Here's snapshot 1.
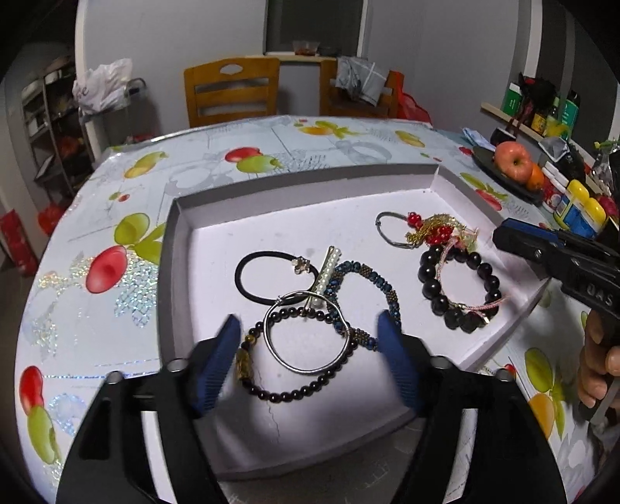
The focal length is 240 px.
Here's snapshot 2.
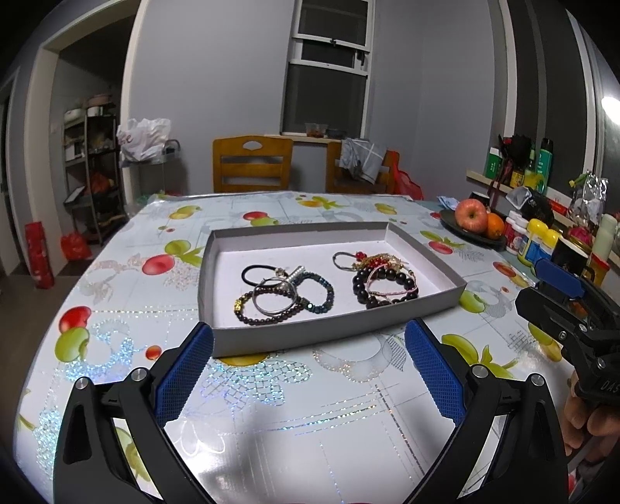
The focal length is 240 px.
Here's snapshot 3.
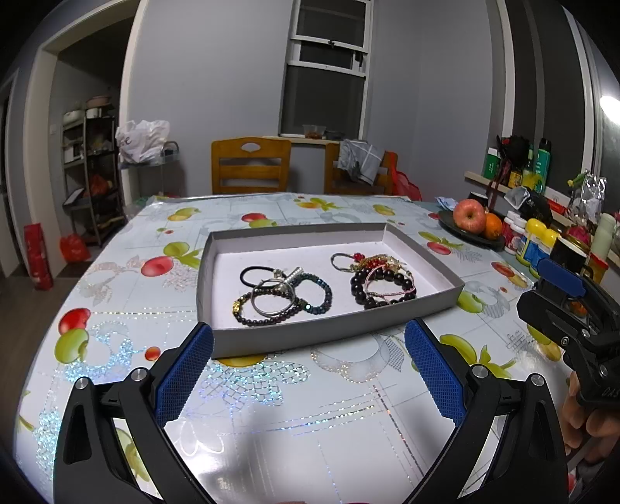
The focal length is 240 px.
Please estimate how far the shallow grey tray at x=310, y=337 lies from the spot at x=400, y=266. 20.3 centimeters
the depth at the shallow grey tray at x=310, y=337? 19.8 centimeters
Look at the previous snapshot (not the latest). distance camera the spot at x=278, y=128 118.9 centimeters
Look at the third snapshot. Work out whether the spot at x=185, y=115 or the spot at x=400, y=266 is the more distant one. The spot at x=185, y=115
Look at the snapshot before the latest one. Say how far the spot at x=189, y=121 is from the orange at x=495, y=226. 141.8 centimeters
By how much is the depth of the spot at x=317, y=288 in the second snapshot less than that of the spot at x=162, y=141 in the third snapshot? 60.5 centimeters
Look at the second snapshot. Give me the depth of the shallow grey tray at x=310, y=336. 19.6 centimeters
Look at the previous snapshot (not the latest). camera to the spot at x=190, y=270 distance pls 29.0 centimeters
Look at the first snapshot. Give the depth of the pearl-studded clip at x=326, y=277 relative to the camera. 16.1 centimeters
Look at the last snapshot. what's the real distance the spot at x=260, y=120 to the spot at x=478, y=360 135.8 centimeters
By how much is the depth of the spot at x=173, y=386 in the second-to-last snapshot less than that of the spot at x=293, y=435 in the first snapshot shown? 3.1 centimeters
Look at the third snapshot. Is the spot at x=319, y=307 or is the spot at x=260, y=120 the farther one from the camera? The spot at x=260, y=120
